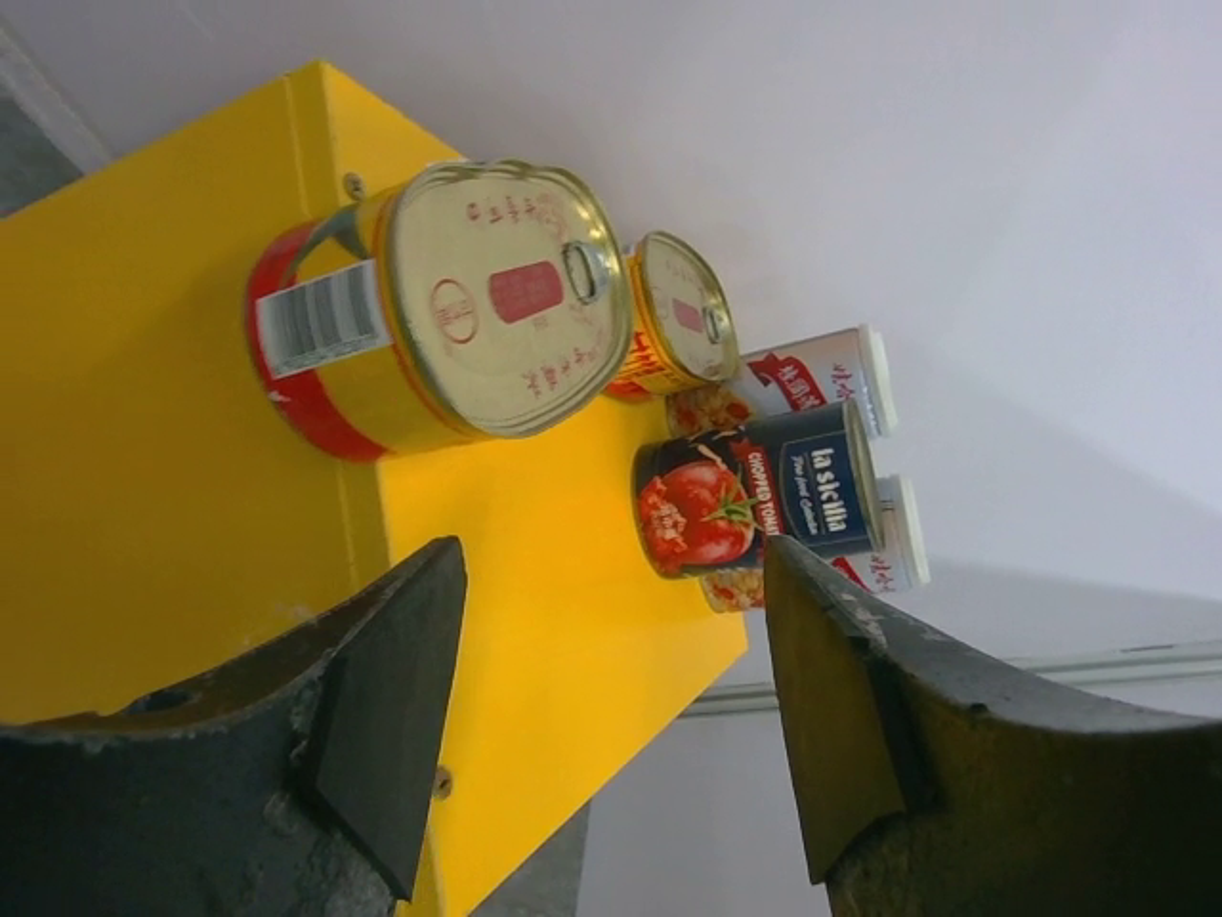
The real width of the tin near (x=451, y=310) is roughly 6 centimetres.
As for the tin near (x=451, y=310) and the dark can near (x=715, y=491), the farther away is the dark can.
